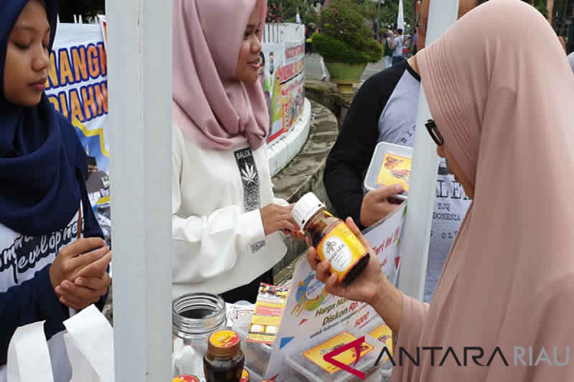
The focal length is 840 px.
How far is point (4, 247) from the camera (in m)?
1.493
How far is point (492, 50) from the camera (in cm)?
121.8
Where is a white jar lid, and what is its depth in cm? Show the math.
Position in the image: (306, 208)
Edge pixels: (295, 221), (316, 196)
Apparent span = √((316 - 295)² + (221 - 196)²) = 33 px
Physical span ≈ 5.3 cm
Distance from the camera = focal length × physical span / apparent span = 840 × 5.3 / 33 = 134.9 cm
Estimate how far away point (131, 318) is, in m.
1.054
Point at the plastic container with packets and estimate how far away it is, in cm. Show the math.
Position in the image: (390, 168)
Edge pixels: (384, 185), (397, 144)
Apparent span = √((397 - 384)² + (185 - 144)²) = 43 px
Physical span ≈ 8.3 cm
Distance from the camera = focal length × physical span / apparent span = 840 × 8.3 / 43 = 162.1 cm
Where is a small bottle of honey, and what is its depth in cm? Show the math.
Position in the image: (330, 238)
Edge pixels: (299, 199), (359, 273)
Apparent span = √((359 - 299)² + (273 - 199)²) = 95 px
Physical span ≈ 15.1 cm
Distance from the camera = focal length × physical span / apparent span = 840 × 15.1 / 95 = 133.5 cm
